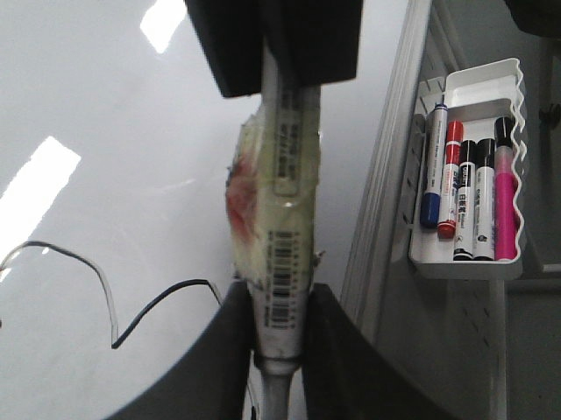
Comparing how far the white tray seen at (478, 269) and pixel (414, 390) are from the camera, the nearer is pixel (414, 390).
Pixel (304, 62) is at a depth of 91 mm.
Between pixel (218, 103) and pixel (459, 374), the one that comes first in depth is pixel (218, 103).
From the viewpoint, pixel (502, 332) is farther than pixel (113, 223) by approximately 380 mm.
The distance between the lens and pixel (88, 275) is 182 mm.
The Euclidean distance from the white tray seen at (478, 269) to pixel (113, 223) measures 287 mm.
From pixel (218, 103) to pixel (414, 390) it is 206 mm.
The distance of pixel (88, 275) from pixel (502, 332) is about 562 mm.
